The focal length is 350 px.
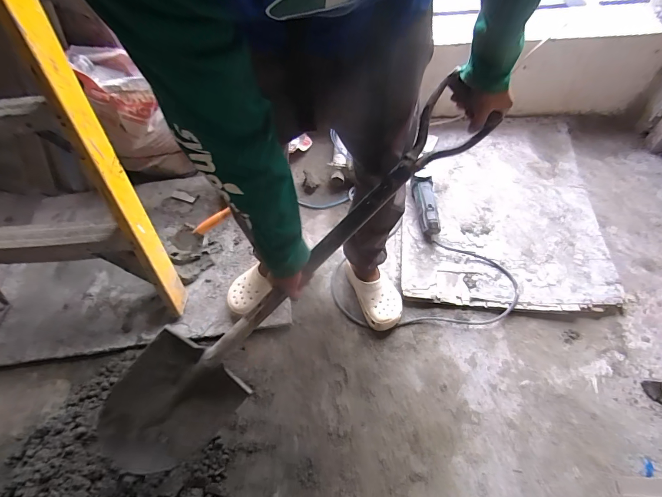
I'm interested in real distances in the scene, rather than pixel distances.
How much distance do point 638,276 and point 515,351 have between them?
1.357ft

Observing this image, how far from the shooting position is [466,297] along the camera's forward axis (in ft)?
3.185

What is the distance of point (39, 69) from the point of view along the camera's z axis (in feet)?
2.036

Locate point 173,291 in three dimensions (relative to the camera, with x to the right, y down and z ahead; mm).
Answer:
(-436, 119, 962)

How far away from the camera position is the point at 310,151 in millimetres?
1344

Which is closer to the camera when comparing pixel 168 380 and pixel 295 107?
pixel 295 107

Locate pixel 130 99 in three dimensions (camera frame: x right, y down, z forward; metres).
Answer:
(-0.601, -0.445, 1.036)

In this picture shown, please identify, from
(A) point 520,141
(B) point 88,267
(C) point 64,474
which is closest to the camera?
(C) point 64,474

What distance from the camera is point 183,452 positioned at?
698 millimetres

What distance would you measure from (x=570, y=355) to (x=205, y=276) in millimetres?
1027

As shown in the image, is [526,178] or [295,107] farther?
[526,178]

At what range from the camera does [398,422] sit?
83.3 centimetres

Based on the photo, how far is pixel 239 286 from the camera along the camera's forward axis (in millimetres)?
980

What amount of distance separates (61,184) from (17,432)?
869mm

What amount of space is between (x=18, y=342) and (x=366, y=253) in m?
1.055

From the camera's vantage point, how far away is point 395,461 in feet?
2.574

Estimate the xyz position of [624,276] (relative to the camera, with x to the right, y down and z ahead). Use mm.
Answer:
(799, 78, 944)

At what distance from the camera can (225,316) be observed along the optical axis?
3.276ft

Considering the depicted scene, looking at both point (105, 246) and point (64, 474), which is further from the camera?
point (105, 246)

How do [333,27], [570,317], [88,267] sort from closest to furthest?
[333,27] < [570,317] < [88,267]

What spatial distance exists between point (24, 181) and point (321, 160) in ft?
3.695

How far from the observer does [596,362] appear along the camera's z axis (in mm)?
856

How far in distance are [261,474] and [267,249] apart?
1.852 feet
